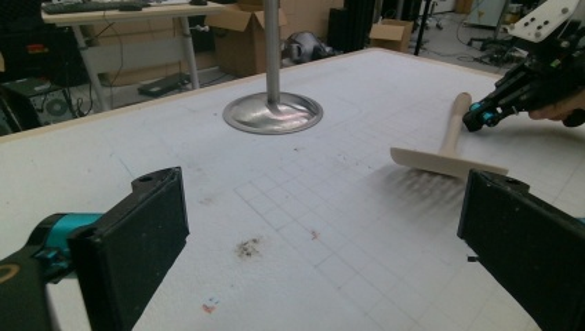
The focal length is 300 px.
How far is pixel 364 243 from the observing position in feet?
0.808

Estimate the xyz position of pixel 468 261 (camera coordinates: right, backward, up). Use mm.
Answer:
(137, -232, -75)

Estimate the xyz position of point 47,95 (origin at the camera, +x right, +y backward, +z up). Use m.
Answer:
(-1.122, -1.359, 0.319)

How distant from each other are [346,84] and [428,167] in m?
0.303

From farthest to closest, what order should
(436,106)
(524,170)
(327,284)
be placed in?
(436,106)
(524,170)
(327,284)

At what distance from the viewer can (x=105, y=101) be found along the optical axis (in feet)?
5.845

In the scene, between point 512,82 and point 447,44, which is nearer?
point 512,82

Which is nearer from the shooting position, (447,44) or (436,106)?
(436,106)

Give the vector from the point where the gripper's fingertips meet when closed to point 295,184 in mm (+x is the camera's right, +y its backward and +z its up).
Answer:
(-6, -198, -12)

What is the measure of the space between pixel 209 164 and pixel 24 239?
0.558 ft

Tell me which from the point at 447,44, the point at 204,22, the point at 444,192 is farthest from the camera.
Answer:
the point at 447,44

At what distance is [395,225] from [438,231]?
1.43 inches

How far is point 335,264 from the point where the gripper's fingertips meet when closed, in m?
0.136

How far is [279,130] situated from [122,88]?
7.246 ft

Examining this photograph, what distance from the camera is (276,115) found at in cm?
43.3

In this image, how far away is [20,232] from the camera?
25.4 centimetres

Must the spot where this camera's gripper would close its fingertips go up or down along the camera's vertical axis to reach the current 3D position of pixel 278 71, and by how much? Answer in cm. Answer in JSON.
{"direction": "up", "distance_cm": 14.1}

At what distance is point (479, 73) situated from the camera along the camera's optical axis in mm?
628

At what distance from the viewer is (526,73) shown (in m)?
0.378

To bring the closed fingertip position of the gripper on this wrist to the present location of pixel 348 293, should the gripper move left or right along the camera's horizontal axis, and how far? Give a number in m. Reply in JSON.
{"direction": "right", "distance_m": 0.029}

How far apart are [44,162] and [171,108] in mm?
179

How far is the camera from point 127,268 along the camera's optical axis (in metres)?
0.063

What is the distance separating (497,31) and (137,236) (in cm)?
434.0

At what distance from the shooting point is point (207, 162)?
344 mm

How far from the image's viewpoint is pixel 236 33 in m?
2.235

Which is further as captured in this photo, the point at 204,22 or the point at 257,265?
the point at 204,22

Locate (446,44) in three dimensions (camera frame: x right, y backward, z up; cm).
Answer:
(175.0, -339.1, 137.6)
